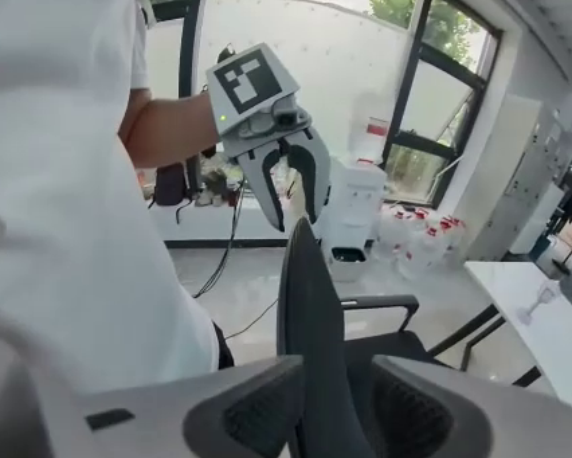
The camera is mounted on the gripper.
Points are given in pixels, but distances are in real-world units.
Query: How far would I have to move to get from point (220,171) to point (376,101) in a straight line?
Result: 1.28 m
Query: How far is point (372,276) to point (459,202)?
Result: 1.31 m
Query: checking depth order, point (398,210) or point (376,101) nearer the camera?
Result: point (376,101)
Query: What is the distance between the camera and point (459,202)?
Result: 1.66 m
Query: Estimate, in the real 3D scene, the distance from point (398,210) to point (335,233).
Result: 0.66 m
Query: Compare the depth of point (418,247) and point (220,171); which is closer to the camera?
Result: point (418,247)
